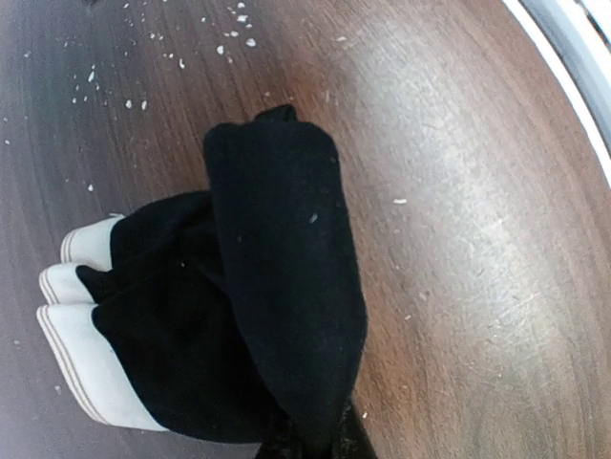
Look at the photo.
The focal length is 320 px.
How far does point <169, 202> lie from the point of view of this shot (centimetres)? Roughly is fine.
10 centimetres

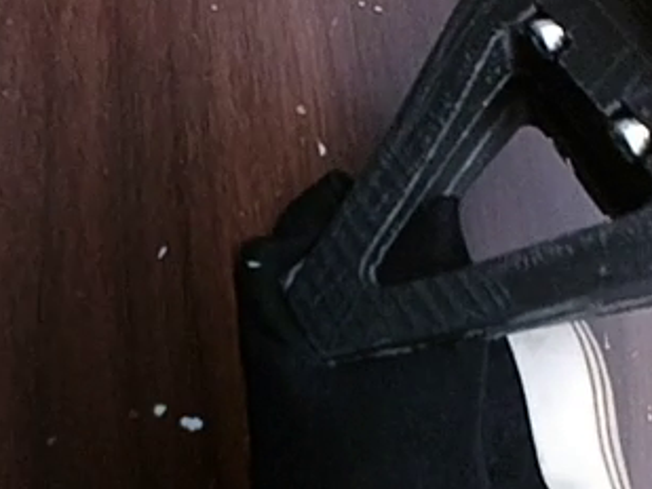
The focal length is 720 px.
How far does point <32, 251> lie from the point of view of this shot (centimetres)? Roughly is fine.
11 centimetres

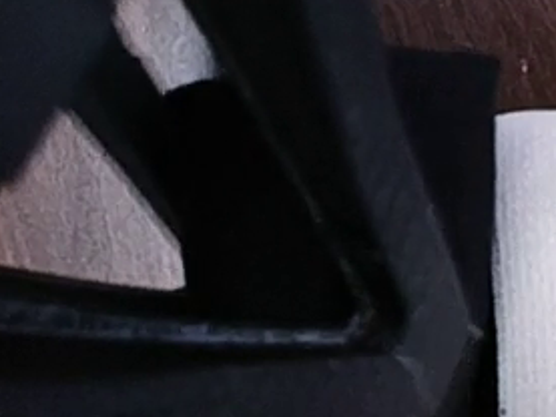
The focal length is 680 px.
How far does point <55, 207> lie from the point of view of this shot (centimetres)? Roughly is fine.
15 centimetres

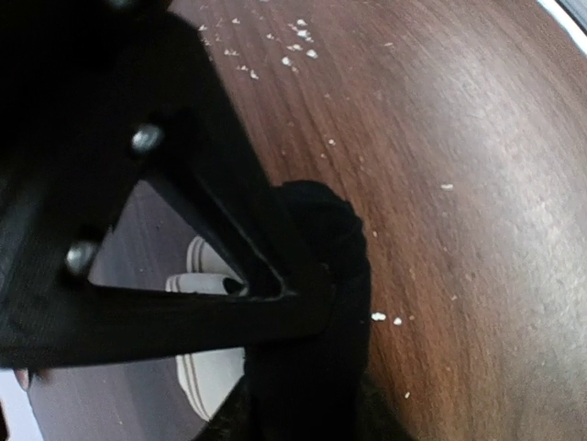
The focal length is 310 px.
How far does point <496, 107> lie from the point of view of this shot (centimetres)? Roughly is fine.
9 centimetres

